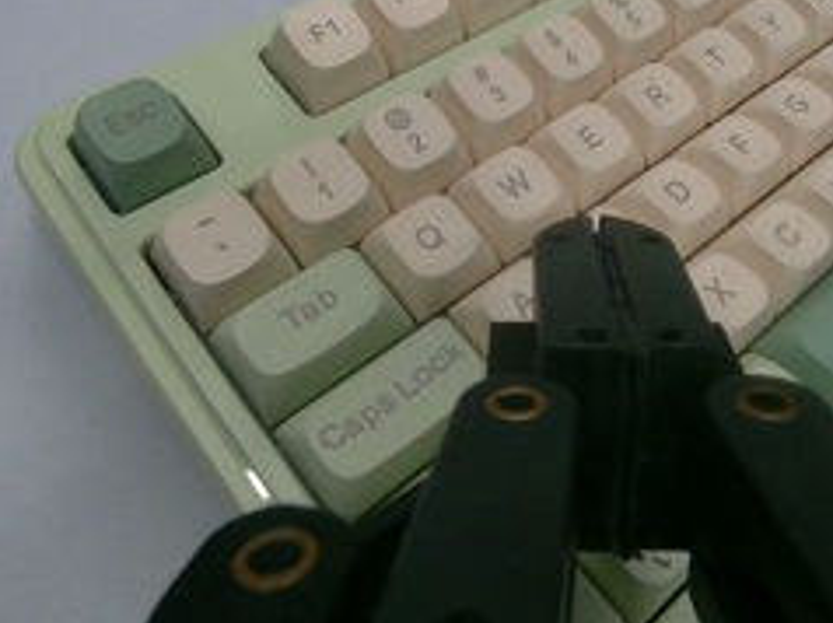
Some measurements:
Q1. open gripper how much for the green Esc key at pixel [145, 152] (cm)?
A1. about 1.9 cm

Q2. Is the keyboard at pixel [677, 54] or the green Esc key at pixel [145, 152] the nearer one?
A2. the green Esc key

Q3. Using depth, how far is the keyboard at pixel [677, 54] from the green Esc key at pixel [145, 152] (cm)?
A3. about 10.5 cm

